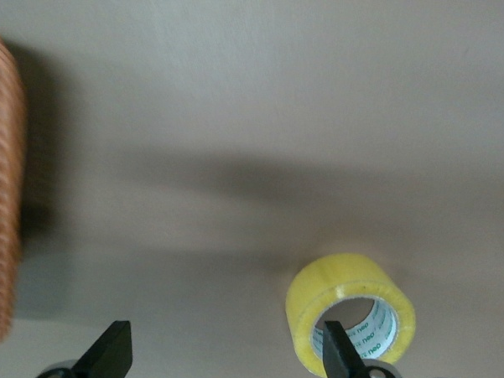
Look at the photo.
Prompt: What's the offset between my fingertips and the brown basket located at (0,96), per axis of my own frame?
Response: 0.138 metres left, 0.124 metres up, 0.039 metres forward

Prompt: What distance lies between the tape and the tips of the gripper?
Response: 0.142 metres

